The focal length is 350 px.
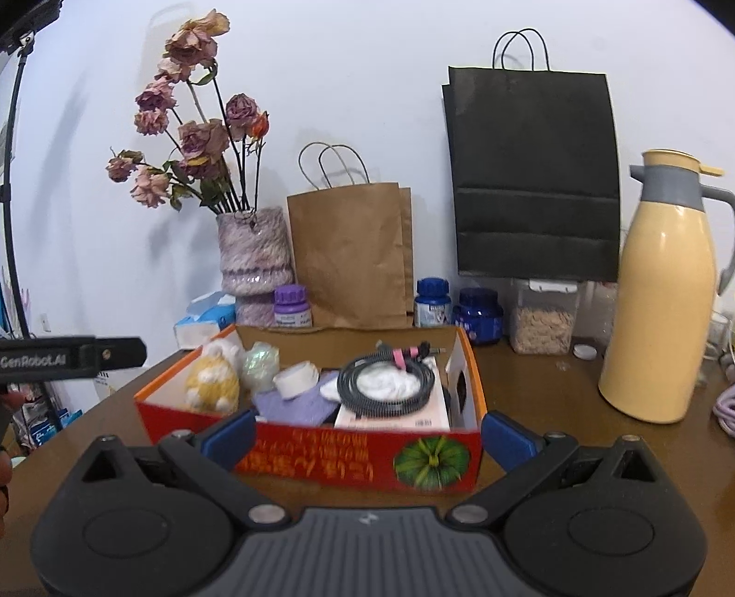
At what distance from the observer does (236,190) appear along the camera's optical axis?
1.939 feet

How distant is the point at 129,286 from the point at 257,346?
658 millimetres

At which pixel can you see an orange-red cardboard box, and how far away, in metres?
(323, 456), 0.245 metres

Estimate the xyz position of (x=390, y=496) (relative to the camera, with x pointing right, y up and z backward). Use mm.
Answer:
(19, -158, -244)

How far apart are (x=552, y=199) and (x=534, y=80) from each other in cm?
18.7

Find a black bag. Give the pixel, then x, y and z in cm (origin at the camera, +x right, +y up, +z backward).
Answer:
(536, 177), at (23.5, 17.4, -42.3)

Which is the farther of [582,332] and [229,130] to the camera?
[582,332]

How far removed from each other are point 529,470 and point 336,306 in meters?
0.525

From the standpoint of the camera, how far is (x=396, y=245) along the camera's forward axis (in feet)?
1.787

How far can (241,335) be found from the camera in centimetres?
48.2

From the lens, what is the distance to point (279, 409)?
0.361 meters

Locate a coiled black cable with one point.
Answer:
(385, 384)

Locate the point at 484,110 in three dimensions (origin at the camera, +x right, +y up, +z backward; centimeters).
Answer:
(16.5, 27.4, -42.5)

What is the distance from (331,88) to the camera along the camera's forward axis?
0.556 meters

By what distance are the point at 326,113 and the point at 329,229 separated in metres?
0.232

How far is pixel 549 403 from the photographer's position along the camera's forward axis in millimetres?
358

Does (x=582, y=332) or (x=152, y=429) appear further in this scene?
(x=582, y=332)

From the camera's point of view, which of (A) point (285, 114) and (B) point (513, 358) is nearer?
(B) point (513, 358)

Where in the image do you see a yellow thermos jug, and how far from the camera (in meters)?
(662,298), 0.265 meters

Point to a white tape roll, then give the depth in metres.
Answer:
(297, 379), 0.379 metres

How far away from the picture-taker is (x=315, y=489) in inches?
10.05

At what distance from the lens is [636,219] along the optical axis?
0.301m
